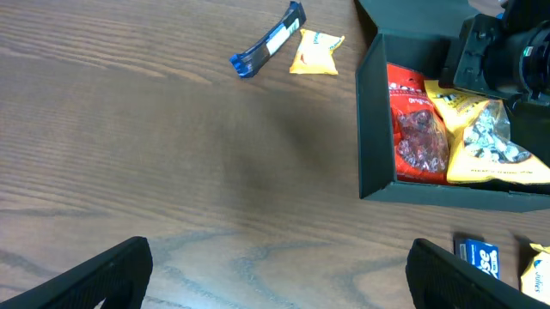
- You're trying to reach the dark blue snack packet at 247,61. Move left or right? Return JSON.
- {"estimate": "left"}
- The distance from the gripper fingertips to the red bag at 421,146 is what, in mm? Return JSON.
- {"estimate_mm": 278}
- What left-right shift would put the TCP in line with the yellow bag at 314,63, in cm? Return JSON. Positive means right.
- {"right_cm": 4.8}
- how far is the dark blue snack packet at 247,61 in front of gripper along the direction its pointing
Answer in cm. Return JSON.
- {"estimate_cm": 29.8}
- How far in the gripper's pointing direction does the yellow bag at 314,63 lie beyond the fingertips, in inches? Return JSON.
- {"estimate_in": 12.2}
